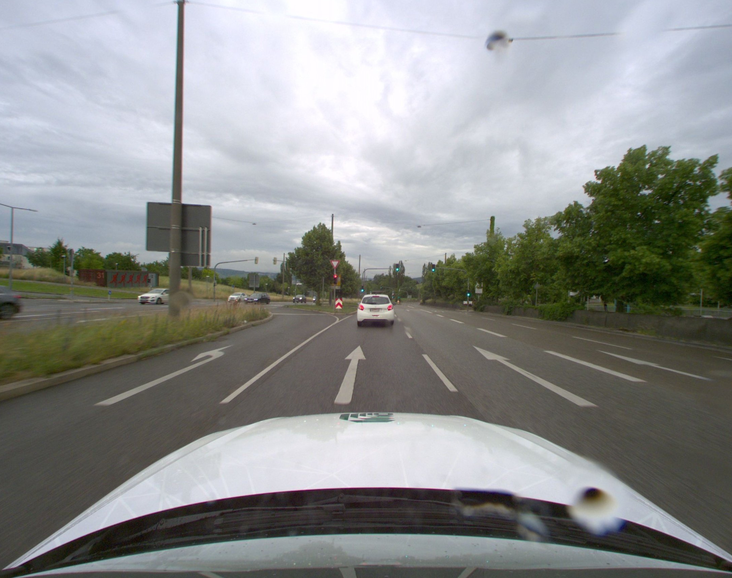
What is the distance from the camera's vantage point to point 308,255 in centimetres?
3782

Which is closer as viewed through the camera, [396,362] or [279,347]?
[396,362]

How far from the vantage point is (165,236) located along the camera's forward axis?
12.1 m

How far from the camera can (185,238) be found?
40.3ft

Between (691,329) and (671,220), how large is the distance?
21.7 ft

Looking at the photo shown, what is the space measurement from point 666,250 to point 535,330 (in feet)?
36.6

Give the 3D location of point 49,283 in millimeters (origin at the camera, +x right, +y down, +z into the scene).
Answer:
(-45863, -821, 46799)

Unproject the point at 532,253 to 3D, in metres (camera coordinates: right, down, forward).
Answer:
(14.12, -2.98, 27.99)

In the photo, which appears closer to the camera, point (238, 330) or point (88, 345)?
point (88, 345)

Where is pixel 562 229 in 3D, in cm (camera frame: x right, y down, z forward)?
(1190, -358, 2013)

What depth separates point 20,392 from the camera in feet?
16.0

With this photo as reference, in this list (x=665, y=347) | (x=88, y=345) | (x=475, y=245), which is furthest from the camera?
(x=475, y=245)

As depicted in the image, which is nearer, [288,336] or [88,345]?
[88,345]

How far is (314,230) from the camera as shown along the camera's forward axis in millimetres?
38445

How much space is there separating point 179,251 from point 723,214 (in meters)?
17.7

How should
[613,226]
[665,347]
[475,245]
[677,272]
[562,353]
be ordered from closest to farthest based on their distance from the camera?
[562,353], [665,347], [677,272], [613,226], [475,245]

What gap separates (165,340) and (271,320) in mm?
8677

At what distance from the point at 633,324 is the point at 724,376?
1010cm

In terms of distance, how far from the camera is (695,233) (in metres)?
15.7

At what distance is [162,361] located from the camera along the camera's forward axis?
7.27 meters

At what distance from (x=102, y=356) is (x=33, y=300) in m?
11.2

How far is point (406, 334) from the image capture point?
1199 centimetres

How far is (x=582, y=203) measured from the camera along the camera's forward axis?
64.3 ft
